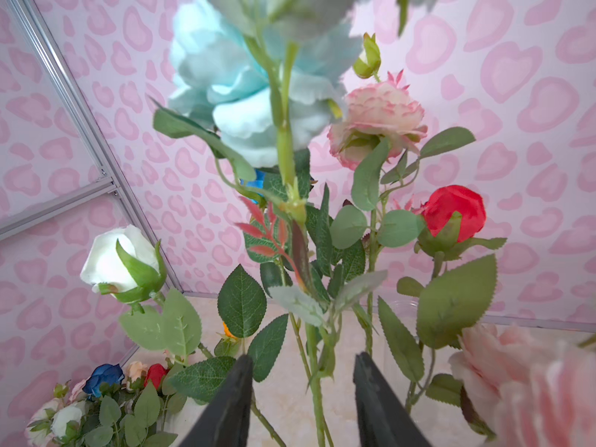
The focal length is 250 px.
- lateral and vertical end effector move to the pink rose @ [384, 112]: right by 6.0 cm / up by 7.4 cm
- gripper approach offset of the pink rose @ [384, 112]: 12.7 cm
